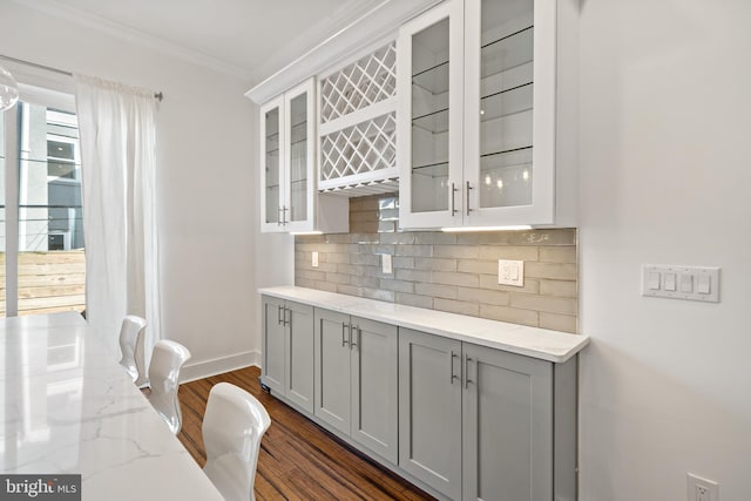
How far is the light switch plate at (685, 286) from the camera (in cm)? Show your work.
Endpoints: (641, 282), (719, 285)
Actual span ≈ 29.5 cm
Span in pixels = √((719 - 641)² + (285 - 282)²) = 78 px
Focal length ≈ 380 px
Distance = focal length · actual span / span in pixels = 380 · 29.5 / 78 = 143.7 cm
